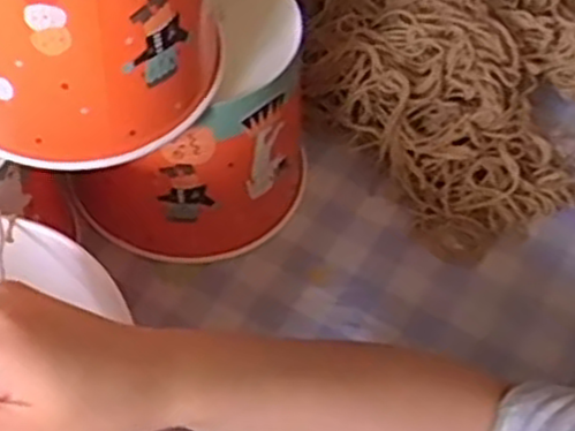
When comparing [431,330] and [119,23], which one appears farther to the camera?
[431,330]

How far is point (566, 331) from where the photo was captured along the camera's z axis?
57.7cm

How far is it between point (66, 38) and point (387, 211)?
11.69 inches

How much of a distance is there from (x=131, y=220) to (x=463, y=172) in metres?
0.220

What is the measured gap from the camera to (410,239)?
0.598 m

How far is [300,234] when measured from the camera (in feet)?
1.950

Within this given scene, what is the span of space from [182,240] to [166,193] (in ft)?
0.143

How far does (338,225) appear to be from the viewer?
60.4 cm

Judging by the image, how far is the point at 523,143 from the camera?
627mm

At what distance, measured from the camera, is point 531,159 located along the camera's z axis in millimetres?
628

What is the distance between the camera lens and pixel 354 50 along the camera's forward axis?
0.610 meters

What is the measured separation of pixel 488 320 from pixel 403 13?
0.214m

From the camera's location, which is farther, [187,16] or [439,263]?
[439,263]

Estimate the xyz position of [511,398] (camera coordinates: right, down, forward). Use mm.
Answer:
(101, 85, 446)

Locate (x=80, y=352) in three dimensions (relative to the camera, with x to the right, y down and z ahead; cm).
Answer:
(-7.4, 4.9, 30.6)

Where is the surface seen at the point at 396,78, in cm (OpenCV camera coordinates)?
(6.9, -9.0, 59.9)

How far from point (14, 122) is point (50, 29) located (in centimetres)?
6.8

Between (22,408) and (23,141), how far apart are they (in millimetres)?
168

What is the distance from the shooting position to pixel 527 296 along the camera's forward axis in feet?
1.923

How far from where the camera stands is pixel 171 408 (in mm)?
332

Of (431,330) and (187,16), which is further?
(431,330)
